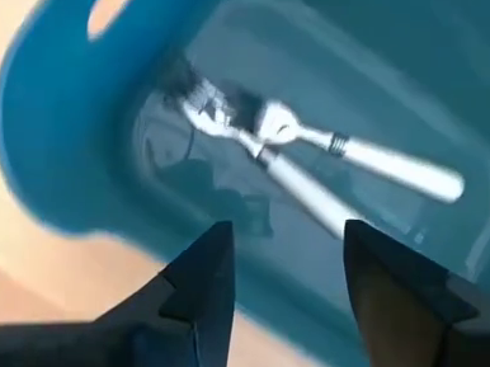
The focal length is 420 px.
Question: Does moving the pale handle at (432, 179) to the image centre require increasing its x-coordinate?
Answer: No.

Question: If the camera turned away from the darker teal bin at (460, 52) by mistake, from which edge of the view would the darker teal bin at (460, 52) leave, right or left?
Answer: Right.

